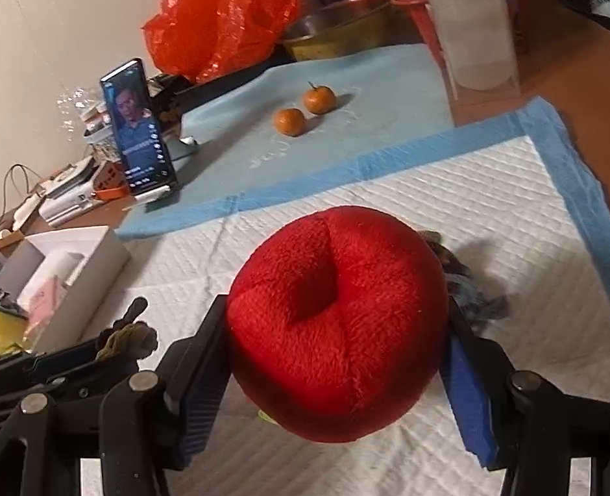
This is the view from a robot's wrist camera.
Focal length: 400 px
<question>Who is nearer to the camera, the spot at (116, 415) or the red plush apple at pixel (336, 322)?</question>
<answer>the spot at (116, 415)</answer>
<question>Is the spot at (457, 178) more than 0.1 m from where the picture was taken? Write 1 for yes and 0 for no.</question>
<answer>1</answer>
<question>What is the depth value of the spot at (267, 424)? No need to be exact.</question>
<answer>0.21 m</answer>
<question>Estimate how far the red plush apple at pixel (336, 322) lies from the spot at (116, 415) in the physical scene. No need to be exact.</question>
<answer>0.05 m</answer>
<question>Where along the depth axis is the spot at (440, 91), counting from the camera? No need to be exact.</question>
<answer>0.38 m</answer>
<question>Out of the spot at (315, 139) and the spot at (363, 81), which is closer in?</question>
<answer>the spot at (315, 139)</answer>
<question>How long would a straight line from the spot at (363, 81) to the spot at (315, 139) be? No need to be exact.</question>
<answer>0.13 m</answer>
